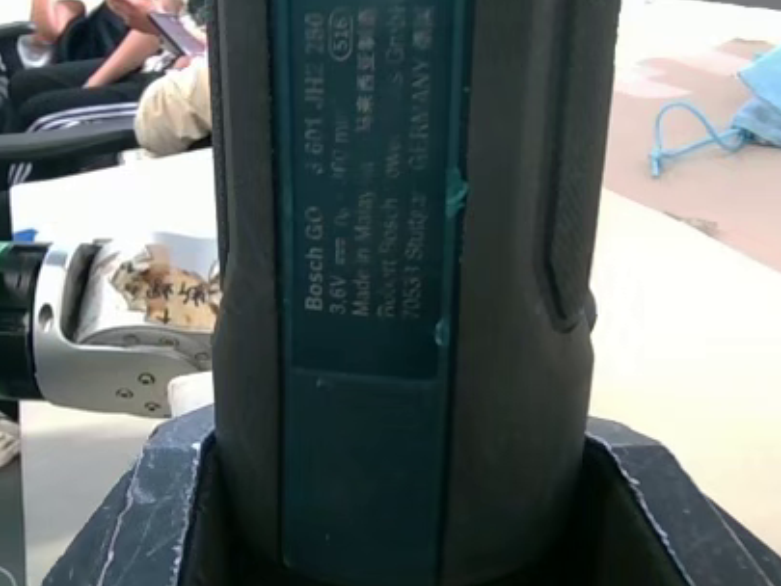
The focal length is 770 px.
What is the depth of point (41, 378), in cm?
24.7
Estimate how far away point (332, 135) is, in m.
0.059
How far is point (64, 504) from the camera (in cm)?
30.2
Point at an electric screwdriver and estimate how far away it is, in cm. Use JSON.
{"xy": [415, 31], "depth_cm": 5.7}
